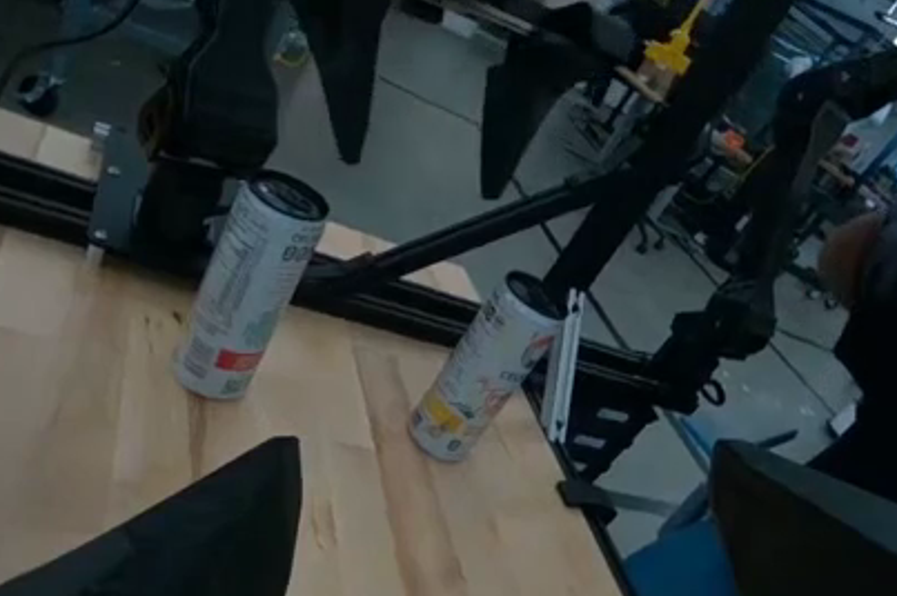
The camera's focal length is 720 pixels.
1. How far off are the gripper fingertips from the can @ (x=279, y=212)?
35.4 centimetres
